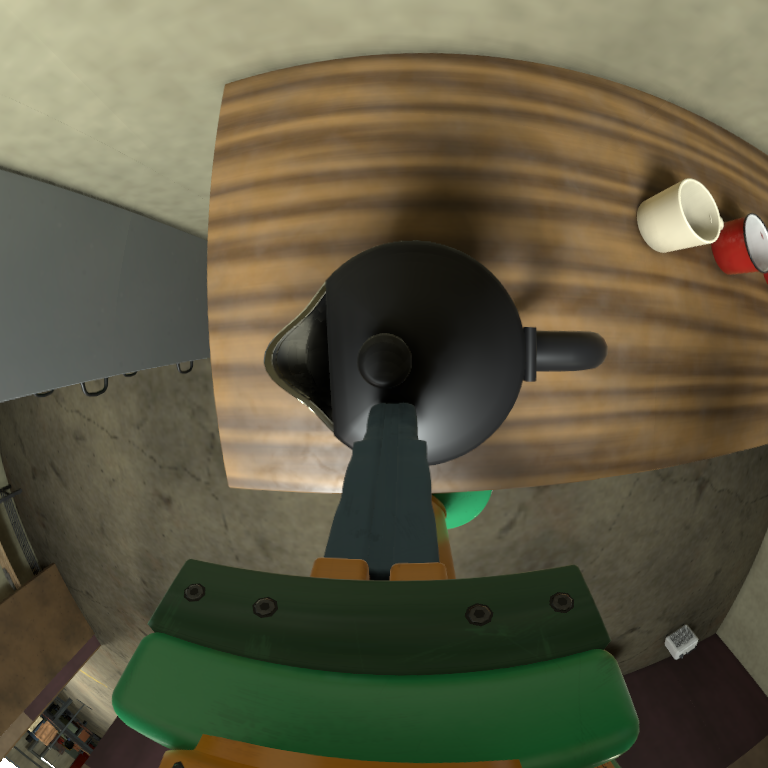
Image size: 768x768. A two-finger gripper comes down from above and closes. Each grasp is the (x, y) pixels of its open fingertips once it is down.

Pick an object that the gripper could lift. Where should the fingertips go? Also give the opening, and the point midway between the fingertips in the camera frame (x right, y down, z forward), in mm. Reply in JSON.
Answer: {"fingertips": [[670, 182], [698, 250]], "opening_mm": 90, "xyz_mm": [366, -204, 270]}

